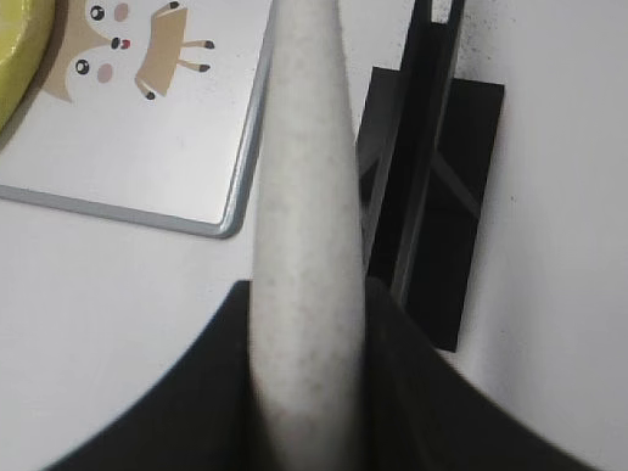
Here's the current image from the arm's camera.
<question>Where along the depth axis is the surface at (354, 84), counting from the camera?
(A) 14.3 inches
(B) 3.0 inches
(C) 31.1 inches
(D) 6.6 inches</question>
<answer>(A) 14.3 inches</answer>
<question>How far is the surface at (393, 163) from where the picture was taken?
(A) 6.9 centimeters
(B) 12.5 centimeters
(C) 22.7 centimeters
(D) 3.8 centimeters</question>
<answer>(C) 22.7 centimeters</answer>
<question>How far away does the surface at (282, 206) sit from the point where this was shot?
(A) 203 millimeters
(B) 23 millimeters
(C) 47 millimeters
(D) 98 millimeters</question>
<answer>(D) 98 millimeters</answer>
